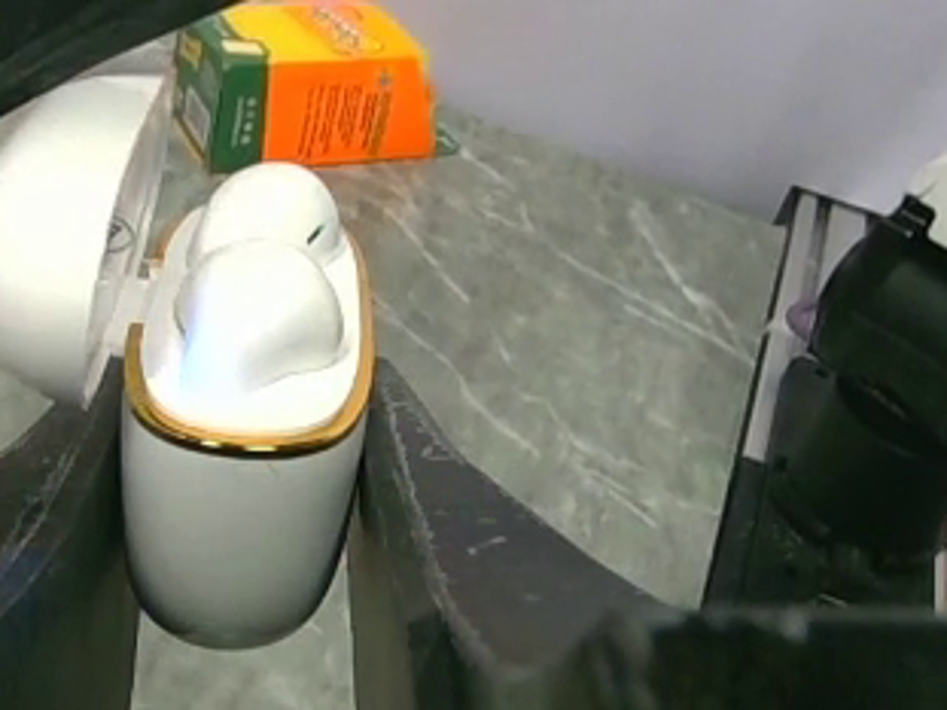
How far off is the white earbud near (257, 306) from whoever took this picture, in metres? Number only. 0.106
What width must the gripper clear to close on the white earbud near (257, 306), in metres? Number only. 0.014
